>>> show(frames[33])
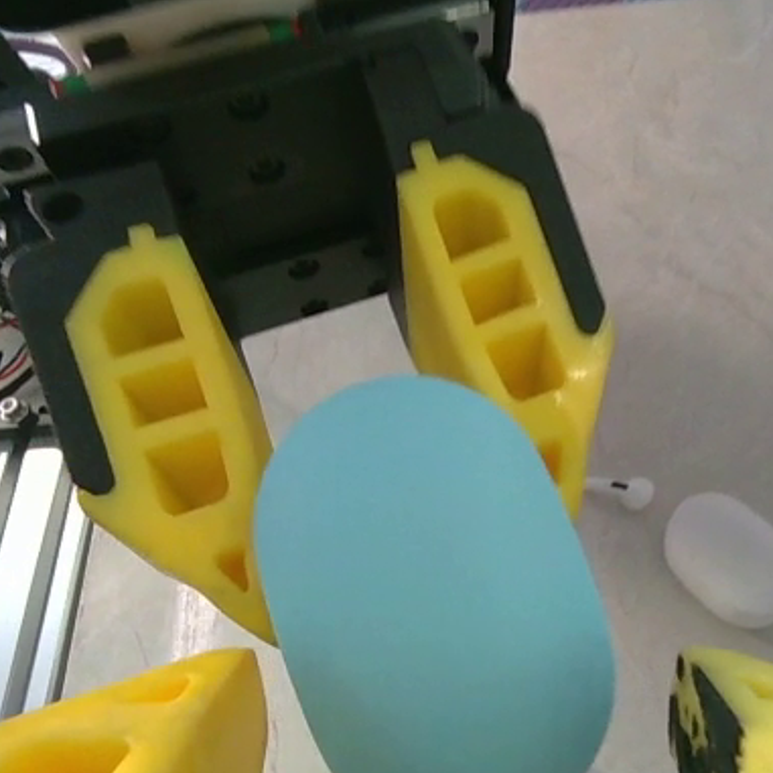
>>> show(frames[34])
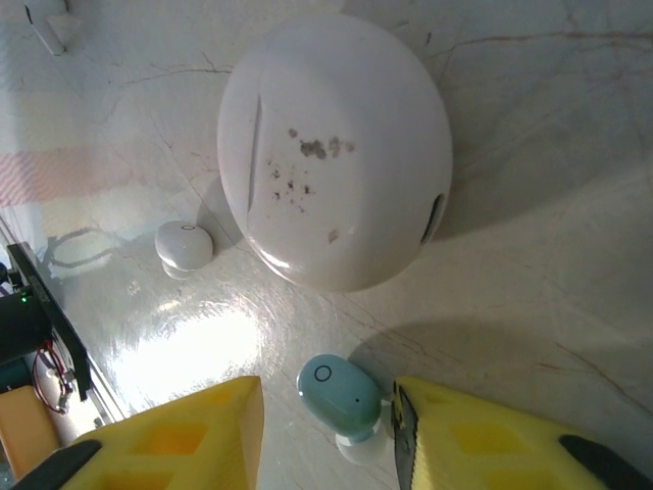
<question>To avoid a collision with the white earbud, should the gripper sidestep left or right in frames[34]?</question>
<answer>right</answer>
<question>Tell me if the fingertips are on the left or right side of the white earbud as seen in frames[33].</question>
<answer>left</answer>
